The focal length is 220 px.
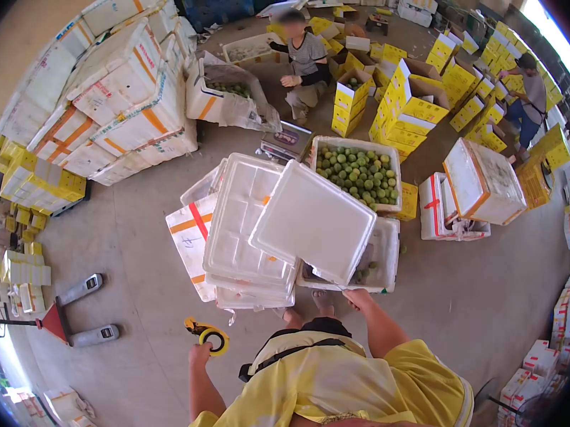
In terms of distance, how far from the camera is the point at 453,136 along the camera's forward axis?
171.6cm

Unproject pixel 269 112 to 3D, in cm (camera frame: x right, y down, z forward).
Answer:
(-10.6, -74.4, 148.5)

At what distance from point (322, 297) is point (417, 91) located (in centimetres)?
135.0

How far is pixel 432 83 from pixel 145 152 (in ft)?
6.112

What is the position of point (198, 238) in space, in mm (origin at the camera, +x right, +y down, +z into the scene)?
(-487, 139, 1154)

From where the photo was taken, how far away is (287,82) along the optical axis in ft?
4.057

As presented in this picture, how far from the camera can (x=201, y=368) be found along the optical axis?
1.618 ft

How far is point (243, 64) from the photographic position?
153.2 cm

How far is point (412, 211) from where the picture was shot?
4.199ft

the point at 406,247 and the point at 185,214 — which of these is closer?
the point at 185,214

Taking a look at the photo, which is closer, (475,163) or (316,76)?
(475,163)

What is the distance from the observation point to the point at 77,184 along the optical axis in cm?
132.0

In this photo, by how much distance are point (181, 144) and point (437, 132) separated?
2.386 metres

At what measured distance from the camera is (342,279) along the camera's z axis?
3.594 feet

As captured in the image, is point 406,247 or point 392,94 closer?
point 392,94

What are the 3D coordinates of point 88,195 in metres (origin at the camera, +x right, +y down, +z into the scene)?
(-1.868, -0.164, 1.436)

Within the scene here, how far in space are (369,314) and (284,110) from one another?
1.454m

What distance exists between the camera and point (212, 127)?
1521 millimetres

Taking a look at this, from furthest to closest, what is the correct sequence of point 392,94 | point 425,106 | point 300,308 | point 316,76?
point 316,76, point 300,308, point 392,94, point 425,106

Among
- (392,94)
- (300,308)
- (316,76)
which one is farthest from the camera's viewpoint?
(316,76)

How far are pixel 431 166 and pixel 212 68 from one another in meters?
2.126

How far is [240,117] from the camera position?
1427 millimetres

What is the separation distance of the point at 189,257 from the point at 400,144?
147.1 cm
